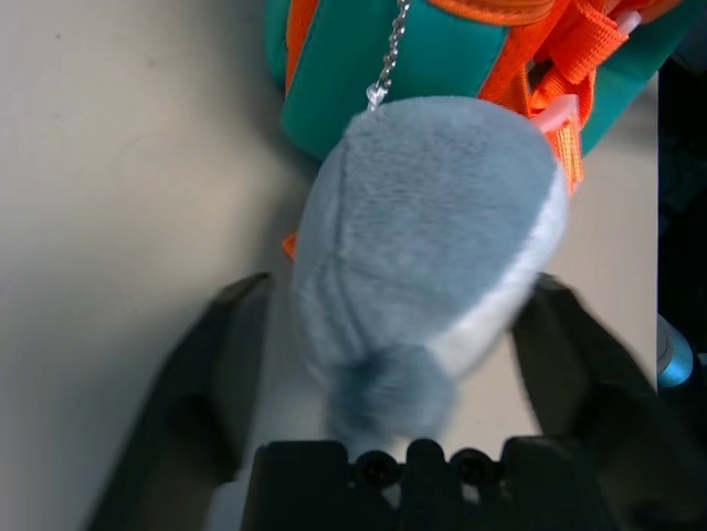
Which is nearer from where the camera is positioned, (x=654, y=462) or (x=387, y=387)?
(x=654, y=462)

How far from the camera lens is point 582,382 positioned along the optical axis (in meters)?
0.083

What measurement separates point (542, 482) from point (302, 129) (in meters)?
0.133

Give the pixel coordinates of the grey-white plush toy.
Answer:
[438,232]

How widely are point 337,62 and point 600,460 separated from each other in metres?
0.124

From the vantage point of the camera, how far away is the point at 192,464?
80mm

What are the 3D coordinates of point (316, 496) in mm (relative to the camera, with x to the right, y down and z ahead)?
(-6, 33, 63)

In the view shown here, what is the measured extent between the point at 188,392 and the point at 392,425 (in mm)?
44

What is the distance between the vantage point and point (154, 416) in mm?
75

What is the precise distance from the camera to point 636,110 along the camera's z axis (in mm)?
337

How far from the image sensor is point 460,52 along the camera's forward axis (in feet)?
0.398

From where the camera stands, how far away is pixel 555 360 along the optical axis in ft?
0.308

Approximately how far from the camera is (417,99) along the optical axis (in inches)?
4.92

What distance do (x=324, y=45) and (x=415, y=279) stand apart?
81 mm

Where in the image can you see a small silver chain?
(388, 54)

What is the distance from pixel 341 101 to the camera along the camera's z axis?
14.4cm

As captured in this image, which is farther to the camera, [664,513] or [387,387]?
[387,387]

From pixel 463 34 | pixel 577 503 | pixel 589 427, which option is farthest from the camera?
pixel 463 34

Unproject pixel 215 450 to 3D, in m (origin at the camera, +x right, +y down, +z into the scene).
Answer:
(-0.029, 0.038, 0.090)
